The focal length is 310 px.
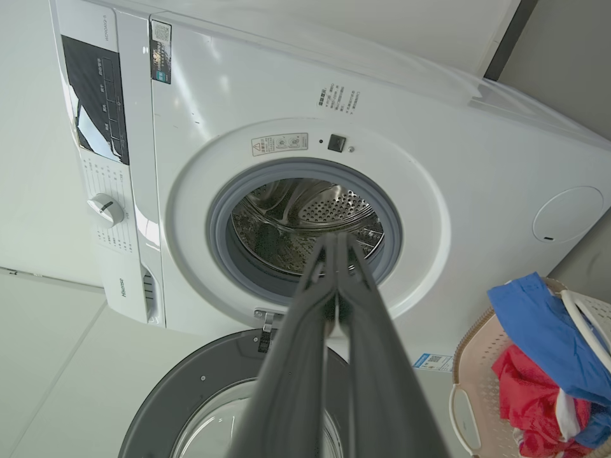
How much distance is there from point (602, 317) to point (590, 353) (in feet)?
0.23

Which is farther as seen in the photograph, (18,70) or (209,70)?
(18,70)

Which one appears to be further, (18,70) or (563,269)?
(18,70)

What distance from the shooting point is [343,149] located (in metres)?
0.45

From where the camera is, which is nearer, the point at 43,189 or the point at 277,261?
the point at 277,261

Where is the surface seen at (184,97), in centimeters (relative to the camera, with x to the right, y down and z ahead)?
(-15.1, -16.6, 40.4)

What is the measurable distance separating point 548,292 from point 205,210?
519 mm

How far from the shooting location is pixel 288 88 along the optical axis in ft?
1.26

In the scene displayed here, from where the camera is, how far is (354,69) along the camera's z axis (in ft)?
1.23

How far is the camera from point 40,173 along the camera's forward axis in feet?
3.91

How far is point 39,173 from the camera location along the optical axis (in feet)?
3.92

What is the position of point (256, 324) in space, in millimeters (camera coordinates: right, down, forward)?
(-107, 209, 701)

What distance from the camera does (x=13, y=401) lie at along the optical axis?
110.9 centimetres

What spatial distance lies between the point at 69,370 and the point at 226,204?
3.875 feet

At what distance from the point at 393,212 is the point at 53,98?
1.11m

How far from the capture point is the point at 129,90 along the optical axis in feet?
1.34

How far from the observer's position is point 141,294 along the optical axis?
653 millimetres

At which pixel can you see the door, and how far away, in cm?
(194, 394), 58.9 cm
